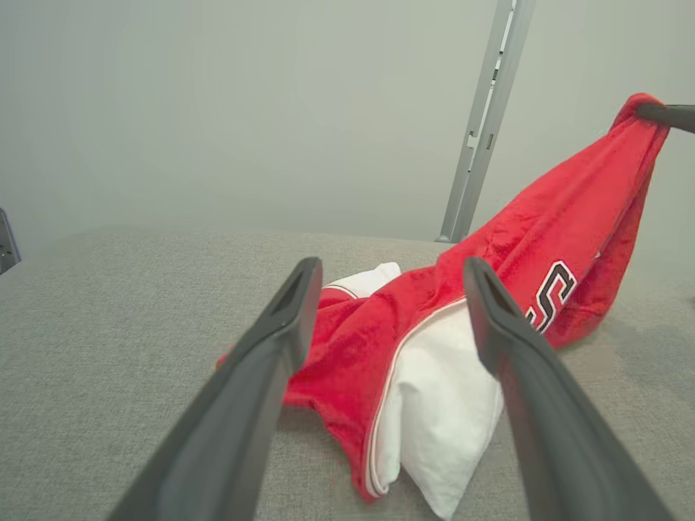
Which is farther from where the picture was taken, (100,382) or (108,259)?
(108,259)

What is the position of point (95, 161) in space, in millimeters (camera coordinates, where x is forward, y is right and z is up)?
(741, -506, 200)

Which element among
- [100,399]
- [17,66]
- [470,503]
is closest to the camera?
[470,503]

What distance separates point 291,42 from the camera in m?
0.661

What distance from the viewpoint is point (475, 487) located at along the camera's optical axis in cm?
22.1

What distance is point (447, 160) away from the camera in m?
0.792

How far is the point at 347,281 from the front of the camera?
0.358 metres

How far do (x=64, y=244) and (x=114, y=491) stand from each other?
1.155ft

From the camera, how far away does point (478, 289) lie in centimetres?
8.9

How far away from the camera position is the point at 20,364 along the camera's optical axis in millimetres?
272

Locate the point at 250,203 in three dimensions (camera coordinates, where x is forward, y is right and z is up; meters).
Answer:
(0.809, -0.215, 0.128)

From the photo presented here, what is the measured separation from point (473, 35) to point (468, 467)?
2.507 ft

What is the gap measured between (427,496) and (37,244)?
96.3 centimetres

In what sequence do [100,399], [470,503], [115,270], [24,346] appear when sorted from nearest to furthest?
1. [470,503]
2. [100,399]
3. [24,346]
4. [115,270]

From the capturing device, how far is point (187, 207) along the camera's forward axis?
2.637 feet

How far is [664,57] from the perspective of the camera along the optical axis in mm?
691

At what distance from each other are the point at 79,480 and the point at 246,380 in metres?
0.215

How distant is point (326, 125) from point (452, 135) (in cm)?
28.0

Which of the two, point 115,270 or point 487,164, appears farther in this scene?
point 487,164

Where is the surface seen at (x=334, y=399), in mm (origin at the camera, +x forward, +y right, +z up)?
(242, -8, -93)

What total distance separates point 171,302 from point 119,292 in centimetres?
5.4

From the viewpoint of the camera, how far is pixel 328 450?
23.4 centimetres
